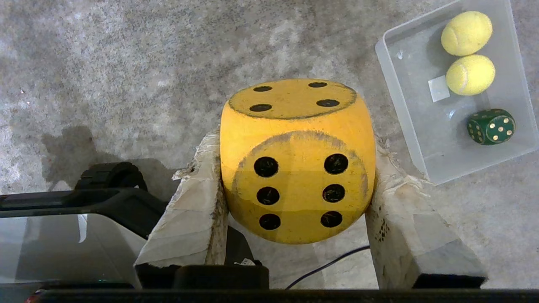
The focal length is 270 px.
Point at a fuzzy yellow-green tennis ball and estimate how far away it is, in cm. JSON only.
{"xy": [466, 33], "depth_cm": 41.2}
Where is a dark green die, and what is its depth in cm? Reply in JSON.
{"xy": [491, 125], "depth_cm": 44.9}
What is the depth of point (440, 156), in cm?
51.0
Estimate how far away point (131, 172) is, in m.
0.525
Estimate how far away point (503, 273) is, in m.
0.572
